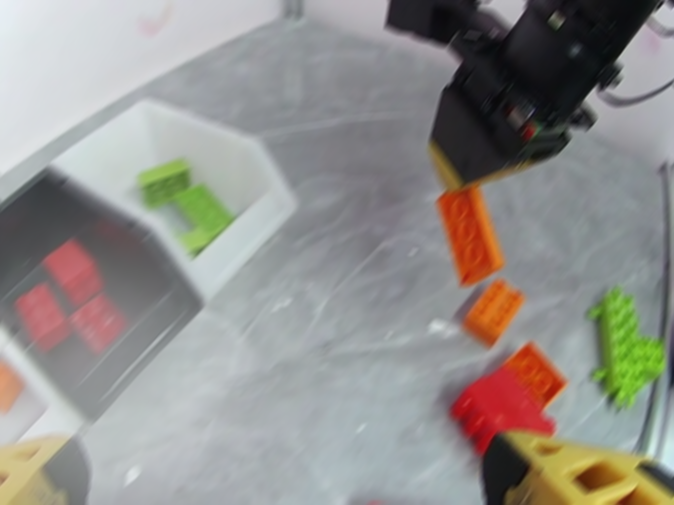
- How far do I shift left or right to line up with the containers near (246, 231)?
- Left by 3.3 cm.
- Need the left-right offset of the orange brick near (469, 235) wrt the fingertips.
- Right by 11.3 cm.
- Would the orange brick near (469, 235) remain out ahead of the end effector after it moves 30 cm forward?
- No.
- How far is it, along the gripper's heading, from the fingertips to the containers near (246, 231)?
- 26.1 cm.
